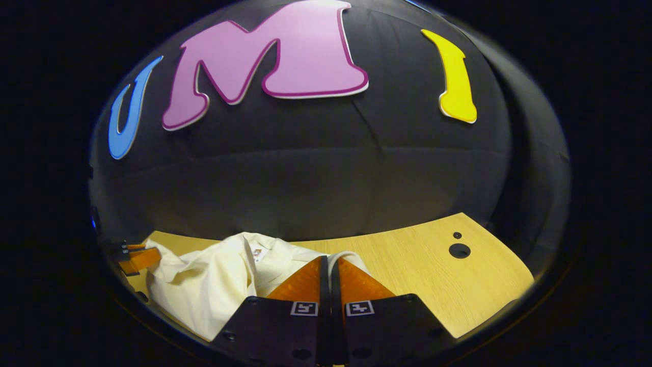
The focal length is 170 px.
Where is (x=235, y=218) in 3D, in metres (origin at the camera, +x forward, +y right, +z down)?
(0.301, -0.196, 0.075)

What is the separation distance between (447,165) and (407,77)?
22.1cm

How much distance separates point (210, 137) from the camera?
19.6 centimetres

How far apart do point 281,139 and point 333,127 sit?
78mm

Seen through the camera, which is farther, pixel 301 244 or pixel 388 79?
pixel 301 244

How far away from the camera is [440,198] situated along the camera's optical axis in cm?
32.6

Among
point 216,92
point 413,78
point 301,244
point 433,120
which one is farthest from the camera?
point 301,244

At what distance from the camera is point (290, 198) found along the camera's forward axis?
28.1cm

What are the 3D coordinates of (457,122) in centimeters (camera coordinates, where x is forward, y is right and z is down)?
(22.7, 26.7, -15.2)

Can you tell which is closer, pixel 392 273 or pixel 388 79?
pixel 388 79

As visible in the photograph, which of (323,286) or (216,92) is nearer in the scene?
(323,286)

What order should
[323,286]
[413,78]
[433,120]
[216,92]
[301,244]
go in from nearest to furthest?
[323,286] → [216,92] → [413,78] → [433,120] → [301,244]

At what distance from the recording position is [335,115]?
0.21 metres

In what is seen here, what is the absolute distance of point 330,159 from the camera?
9.72 inches

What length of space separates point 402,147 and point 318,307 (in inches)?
10.64

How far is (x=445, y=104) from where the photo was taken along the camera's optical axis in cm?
20.4

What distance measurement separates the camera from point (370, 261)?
27.6 cm

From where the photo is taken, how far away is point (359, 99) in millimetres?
199

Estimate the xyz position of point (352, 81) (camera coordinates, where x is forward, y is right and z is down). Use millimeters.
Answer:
(181, 35, -168)

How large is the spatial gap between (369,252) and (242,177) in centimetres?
28.8

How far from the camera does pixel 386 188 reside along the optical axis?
290mm

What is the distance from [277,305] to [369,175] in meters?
0.25

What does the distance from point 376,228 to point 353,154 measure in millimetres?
205
